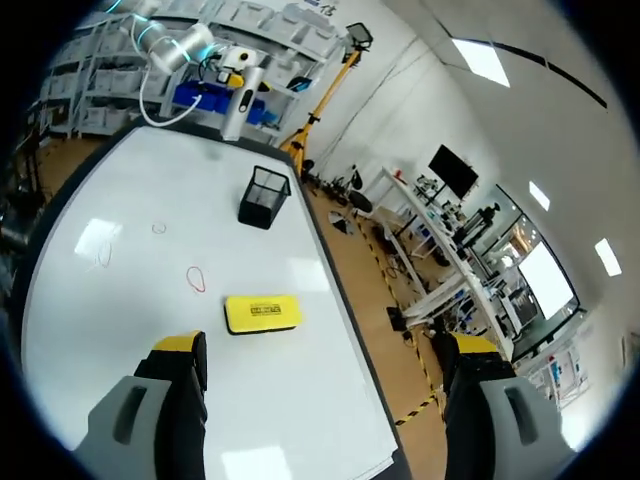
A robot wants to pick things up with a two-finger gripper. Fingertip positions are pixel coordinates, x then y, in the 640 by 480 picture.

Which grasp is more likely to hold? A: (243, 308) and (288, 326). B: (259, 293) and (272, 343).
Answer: B

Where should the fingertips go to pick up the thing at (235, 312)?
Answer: [[253, 293], [273, 343]]

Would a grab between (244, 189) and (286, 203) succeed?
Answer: Yes

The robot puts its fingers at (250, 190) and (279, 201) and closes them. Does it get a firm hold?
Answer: No

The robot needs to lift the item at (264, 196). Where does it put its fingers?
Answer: [[244, 188], [286, 204]]

